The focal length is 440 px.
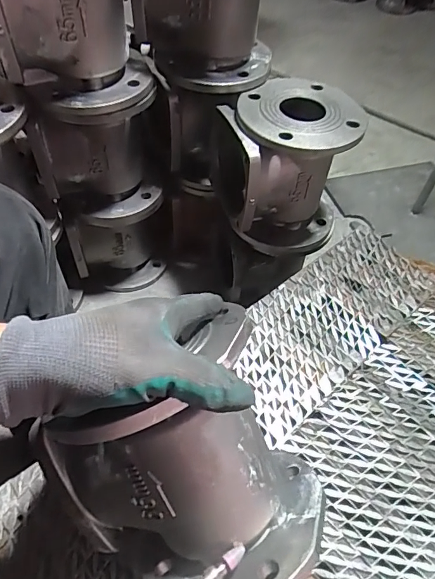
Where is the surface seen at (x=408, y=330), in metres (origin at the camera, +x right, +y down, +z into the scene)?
(0.282, 0.060, 0.657)

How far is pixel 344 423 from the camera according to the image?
1.841ft

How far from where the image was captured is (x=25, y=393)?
265 mm

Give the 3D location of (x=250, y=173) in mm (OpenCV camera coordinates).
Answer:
(47, -166, 636)

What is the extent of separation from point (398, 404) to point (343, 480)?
0.13 m

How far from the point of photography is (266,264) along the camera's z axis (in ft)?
2.65

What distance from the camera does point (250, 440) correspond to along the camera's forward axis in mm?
365

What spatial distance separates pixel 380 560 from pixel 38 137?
688 mm

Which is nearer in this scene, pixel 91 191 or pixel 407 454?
pixel 407 454

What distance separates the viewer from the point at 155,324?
0.29 metres

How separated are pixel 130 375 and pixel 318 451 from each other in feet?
1.19

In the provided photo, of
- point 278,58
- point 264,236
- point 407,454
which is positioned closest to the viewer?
point 407,454

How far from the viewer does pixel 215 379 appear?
0.28 m

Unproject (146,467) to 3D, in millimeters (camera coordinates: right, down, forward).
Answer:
(-54, 135, 337)

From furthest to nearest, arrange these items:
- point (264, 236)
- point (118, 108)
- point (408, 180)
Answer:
point (408, 180)
point (264, 236)
point (118, 108)

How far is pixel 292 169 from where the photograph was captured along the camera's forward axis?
2.138ft

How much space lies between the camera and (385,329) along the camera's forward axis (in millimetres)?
655

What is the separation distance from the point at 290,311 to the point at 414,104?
140.4cm

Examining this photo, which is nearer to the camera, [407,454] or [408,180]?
[407,454]

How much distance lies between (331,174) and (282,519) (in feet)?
3.52

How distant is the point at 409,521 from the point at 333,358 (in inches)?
8.35

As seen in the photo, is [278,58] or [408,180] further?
[278,58]

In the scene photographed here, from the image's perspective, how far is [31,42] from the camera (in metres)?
0.58
